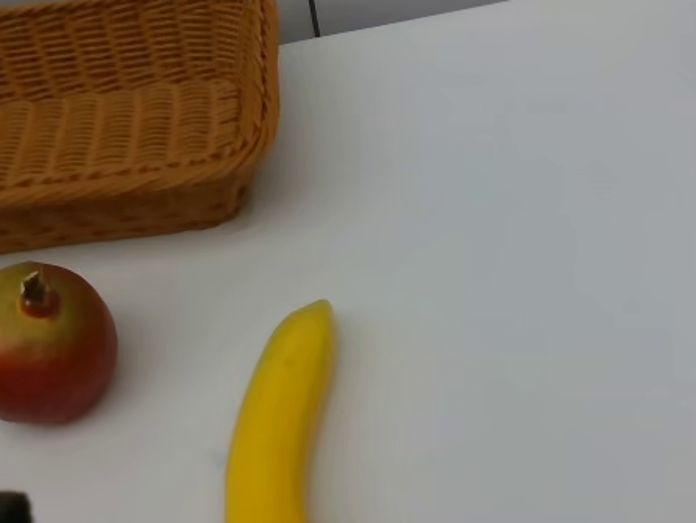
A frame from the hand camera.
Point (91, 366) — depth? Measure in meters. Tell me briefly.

Point (91, 366) sits about 0.429 m away.

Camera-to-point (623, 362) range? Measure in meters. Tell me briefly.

Its depth is about 0.441 m.

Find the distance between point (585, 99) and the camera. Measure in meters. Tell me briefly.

It's about 0.581 m away.

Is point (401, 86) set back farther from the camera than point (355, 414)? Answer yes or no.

Yes

